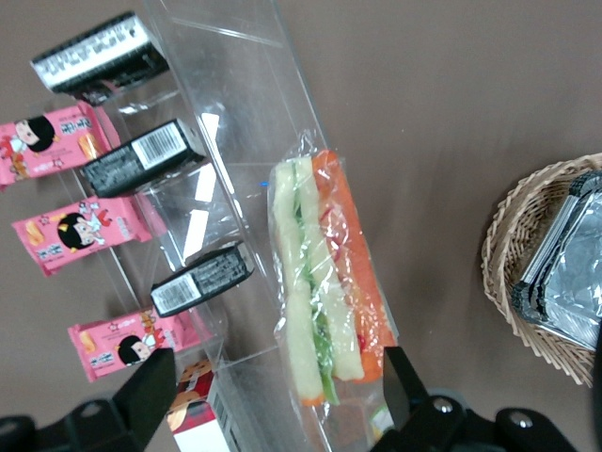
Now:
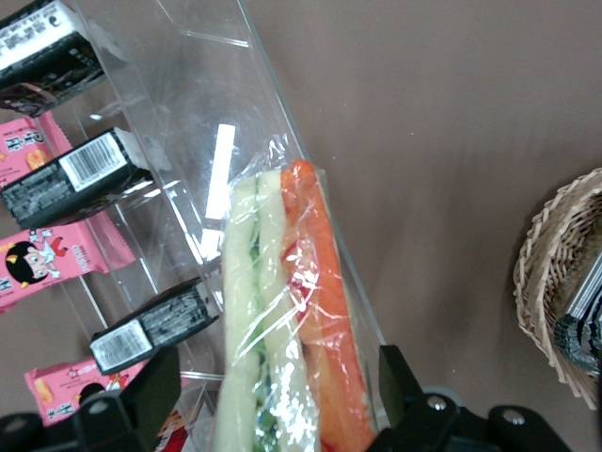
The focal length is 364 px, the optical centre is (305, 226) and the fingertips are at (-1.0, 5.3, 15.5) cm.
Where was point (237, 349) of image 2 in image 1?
[293, 280]
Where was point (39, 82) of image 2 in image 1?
[112, 79]
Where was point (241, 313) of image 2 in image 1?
[294, 256]
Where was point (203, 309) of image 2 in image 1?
[243, 265]
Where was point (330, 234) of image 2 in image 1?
[353, 204]
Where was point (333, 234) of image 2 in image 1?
[354, 205]
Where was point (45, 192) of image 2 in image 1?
[119, 169]
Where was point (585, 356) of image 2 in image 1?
[533, 312]
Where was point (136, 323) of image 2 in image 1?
[189, 276]
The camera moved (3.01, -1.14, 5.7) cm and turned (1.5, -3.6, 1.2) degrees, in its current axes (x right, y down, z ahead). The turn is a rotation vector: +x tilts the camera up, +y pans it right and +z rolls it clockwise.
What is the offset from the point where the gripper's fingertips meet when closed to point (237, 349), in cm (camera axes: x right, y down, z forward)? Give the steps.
Same point in image 1: (293, 280)
Lens distortion: small
With the camera's turn undone = (293, 280) rotated by (-1.5, 3.6, -1.2) degrees = (317, 290)
Shift in x = 317 - 237 = 80 px
Pixels from centre = 317 - 305 = 12 px
Depth = (focal length × move right - pixels from centre × move ahead) / shift = (364 × 3.01 - 12 × 5.7) / 80 = (1095.64 - 68.4) / 80 = 1027.24 / 80 = 12.8 cm
Right of the camera = (x - centre x) × depth / focal length = (237 - 305) × 12.8 / 364 = -2.4 cm
Down from the camera = (y - centre y) × depth / focal length = (349 - 226) × 12.8 / 364 = 4.3 cm
From the fingertips = (right, down, depth) - fingertips = (-2.4, 4.3, 12.8) - (-1.0, 5.3, 15.5) = (-1.4, -1.0, -2.7) cm
Would closing now pinch that exact spot? maybe
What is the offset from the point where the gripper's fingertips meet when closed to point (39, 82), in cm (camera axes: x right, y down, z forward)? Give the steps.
Same point in image 1: (112, 79)
Lens distortion: small
With the camera's turn undone = (112, 79) rotated by (-1.5, 3.6, -1.2) degrees = (139, 98)
Shift in x = 139 - 39 = 100 px
Pixels from centre = 139 - 305 = -166 px
Depth = (focal length × move right - pixels from centre × move ahead) / shift = (364 × 3.01 - (-166) × 5.7) / 100 = (1095.64 - (-946.2)) / 100 = 2041.84 / 100 = 20.4 cm
Right of the camera ≈ -15.1 cm
Down from the camera ≈ -8.2 cm
From the fingertips = (right, down, depth) - fingertips = (-15.1, -8.2, 20.4) - (-1.0, 5.3, 15.5) = (-14.1, -13.5, 4.9) cm
Would closing now pinch that exact spot? no
